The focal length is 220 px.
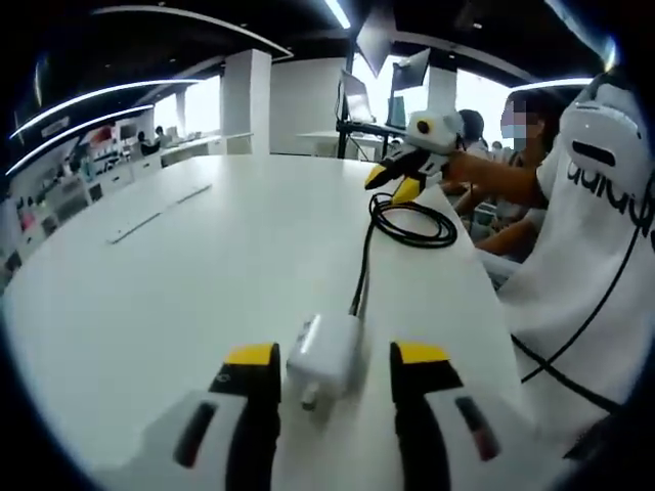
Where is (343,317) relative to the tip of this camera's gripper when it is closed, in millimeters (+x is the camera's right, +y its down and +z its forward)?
(10, -5, 4)

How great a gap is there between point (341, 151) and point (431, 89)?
440.0cm

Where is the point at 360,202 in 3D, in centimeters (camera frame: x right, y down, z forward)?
(5.4, -8.0, 39.8)

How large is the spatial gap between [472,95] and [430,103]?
3.521 ft

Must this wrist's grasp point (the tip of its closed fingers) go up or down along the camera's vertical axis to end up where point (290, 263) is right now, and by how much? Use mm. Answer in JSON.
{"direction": "up", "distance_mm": 30}

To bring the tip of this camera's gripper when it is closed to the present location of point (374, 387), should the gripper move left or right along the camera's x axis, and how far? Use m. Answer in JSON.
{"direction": "right", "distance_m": 0.031}

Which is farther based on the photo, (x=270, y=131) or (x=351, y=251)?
(x=270, y=131)

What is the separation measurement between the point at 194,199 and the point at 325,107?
4.750m

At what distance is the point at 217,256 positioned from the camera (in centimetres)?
23.2

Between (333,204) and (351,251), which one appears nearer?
(351,251)

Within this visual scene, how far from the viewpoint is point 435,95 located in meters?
3.489

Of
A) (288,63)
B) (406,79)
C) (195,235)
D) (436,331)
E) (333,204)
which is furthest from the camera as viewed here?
(288,63)

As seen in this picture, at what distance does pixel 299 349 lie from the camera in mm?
107

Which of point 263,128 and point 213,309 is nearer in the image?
point 213,309

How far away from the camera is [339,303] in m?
0.186

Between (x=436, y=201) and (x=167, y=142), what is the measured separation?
3.914 m

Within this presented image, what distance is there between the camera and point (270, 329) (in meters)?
0.157

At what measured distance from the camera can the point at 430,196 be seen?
46.9 cm

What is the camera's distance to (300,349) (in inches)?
4.22

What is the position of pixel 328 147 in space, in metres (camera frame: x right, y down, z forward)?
(-0.044, -1.071, 2.222)

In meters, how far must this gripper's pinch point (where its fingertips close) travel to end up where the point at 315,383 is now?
0.036

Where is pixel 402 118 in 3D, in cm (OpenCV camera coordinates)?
(52.7, -94.2, 134.5)

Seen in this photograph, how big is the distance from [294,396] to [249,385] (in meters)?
0.063

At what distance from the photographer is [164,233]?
0.881 feet

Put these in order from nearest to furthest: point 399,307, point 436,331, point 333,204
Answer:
point 436,331 < point 399,307 < point 333,204

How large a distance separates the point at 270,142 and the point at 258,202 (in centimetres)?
519.3

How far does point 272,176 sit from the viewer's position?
528 mm
